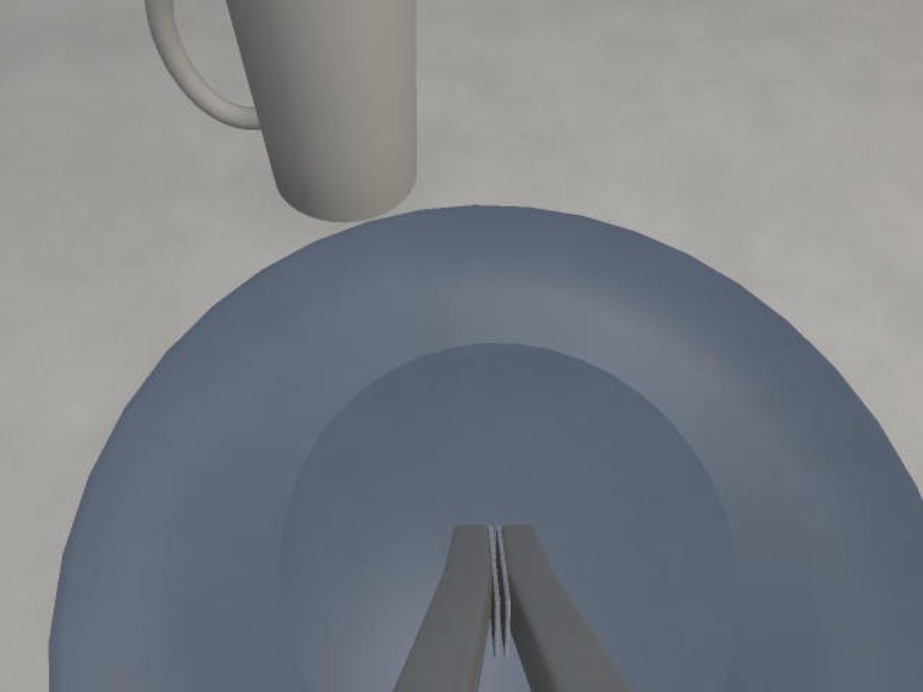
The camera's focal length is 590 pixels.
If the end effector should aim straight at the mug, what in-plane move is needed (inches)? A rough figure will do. 2 inches left and 5 inches up
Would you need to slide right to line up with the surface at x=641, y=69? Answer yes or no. Yes
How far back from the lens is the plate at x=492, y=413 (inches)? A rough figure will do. Around 9 inches
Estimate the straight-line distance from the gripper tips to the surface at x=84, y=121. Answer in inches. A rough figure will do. Around 12 inches
